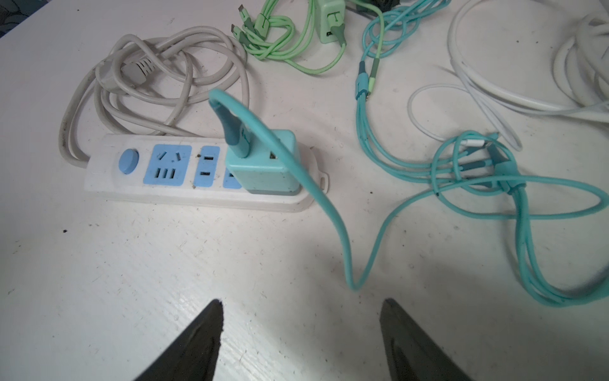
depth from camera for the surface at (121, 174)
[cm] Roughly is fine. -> 17cm
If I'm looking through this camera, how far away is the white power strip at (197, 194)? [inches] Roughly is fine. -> 7in
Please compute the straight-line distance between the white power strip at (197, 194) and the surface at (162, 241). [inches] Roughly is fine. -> 2in
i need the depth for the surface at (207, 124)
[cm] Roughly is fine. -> 22cm
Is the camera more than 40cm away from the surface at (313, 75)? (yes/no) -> no
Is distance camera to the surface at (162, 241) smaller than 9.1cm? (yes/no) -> no
